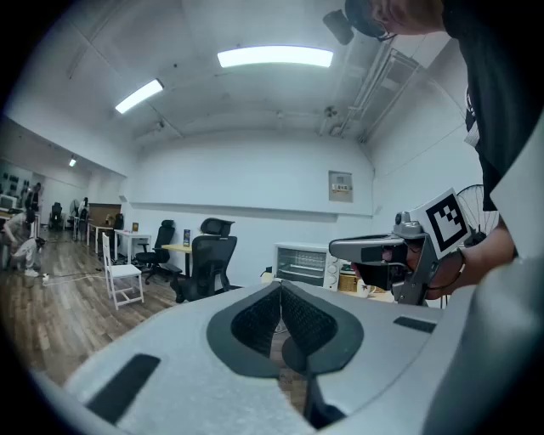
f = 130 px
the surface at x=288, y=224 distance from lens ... 213 centimeters.
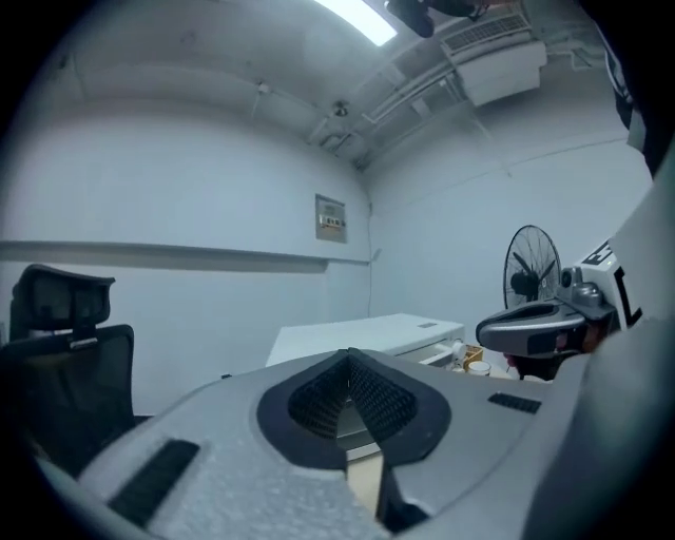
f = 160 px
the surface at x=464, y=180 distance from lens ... 129 centimeters.
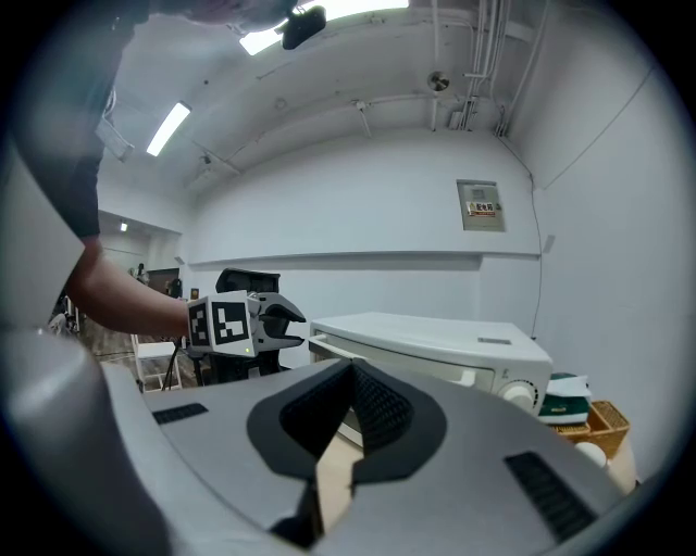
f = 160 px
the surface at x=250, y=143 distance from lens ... 164 centimeters.
